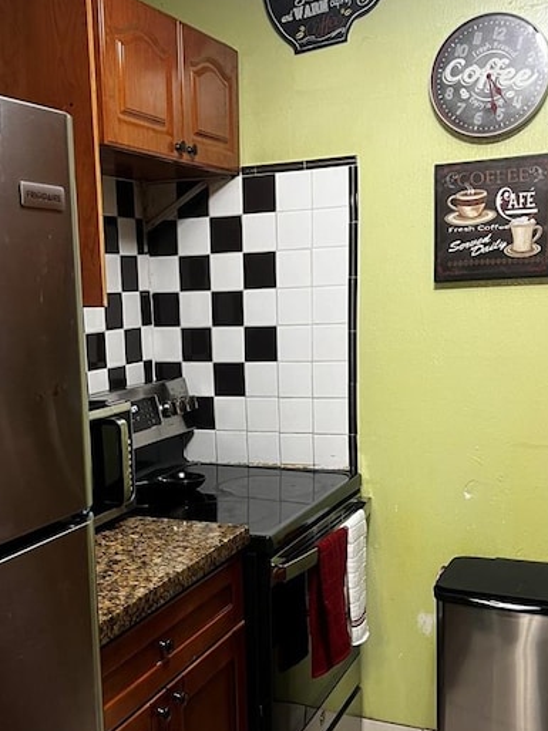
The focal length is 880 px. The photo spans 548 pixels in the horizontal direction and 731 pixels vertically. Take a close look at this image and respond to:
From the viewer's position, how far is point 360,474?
2.74 metres

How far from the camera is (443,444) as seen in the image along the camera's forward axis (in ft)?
8.66

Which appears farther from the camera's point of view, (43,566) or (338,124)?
(338,124)

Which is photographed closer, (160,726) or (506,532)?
(160,726)

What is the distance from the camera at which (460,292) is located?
2.58 m

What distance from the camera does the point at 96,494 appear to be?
1.90 meters

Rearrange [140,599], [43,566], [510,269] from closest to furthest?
1. [43,566]
2. [140,599]
3. [510,269]

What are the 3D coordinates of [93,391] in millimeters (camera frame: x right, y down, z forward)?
(-532, 78, 2566)

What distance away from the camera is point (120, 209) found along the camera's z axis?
272cm

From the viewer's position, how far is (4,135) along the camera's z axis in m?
1.04

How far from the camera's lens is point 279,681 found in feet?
6.82

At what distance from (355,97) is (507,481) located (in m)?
1.19

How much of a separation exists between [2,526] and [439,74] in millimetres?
1974

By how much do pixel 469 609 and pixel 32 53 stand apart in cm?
175

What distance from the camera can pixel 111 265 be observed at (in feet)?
8.73

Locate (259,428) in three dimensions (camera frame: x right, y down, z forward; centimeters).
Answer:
(-5, 20, 282)

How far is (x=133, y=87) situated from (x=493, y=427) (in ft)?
4.42

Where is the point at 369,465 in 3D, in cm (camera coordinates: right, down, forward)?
(29, 31, 273)

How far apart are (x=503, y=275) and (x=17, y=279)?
1.75 meters

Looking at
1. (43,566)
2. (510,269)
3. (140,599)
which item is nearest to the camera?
(43,566)

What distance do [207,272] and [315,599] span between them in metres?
1.10

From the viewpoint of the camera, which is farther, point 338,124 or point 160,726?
point 338,124

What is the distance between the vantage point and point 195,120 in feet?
8.15
